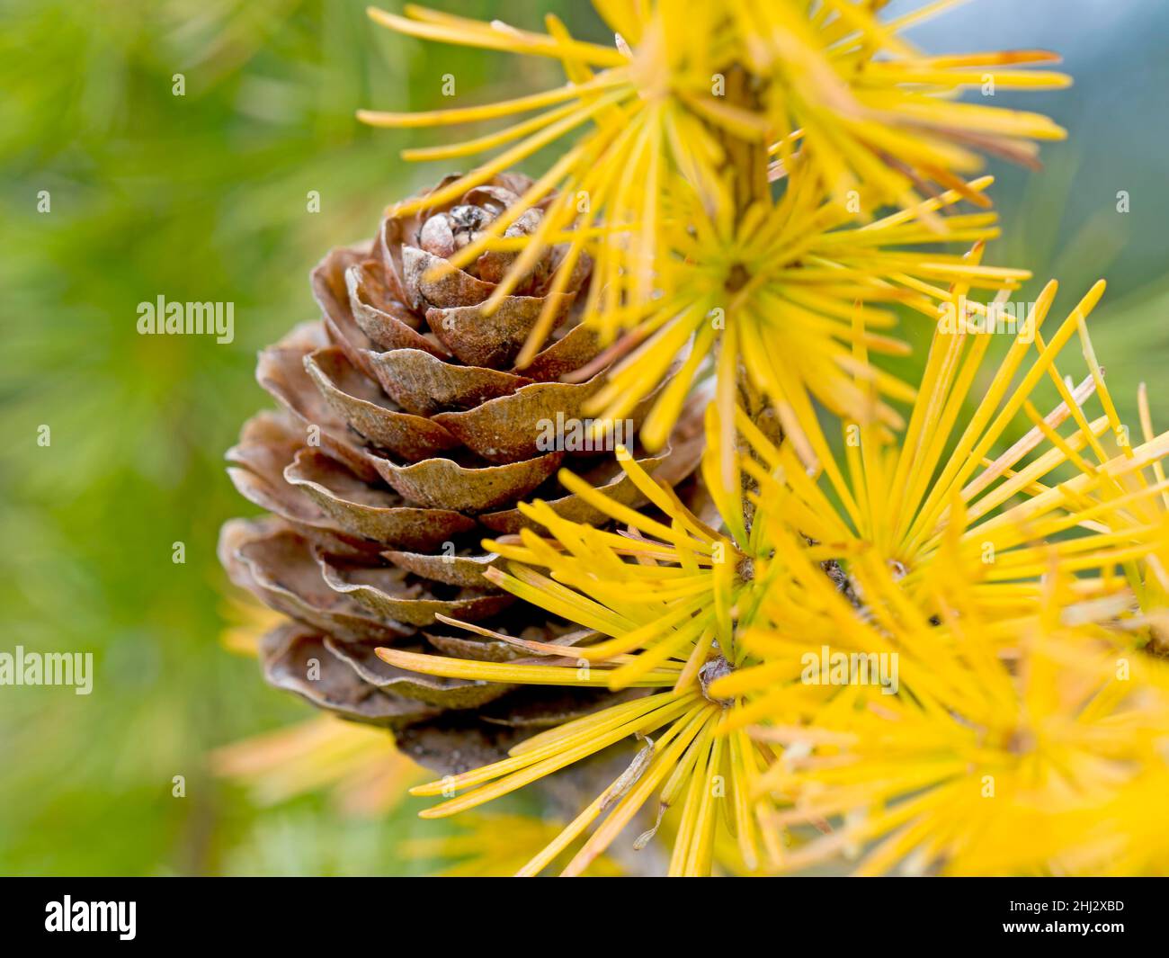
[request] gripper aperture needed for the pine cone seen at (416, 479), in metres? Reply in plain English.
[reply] To grasp the pine cone seen at (416, 479), the gripper must open about 0.026 meters.
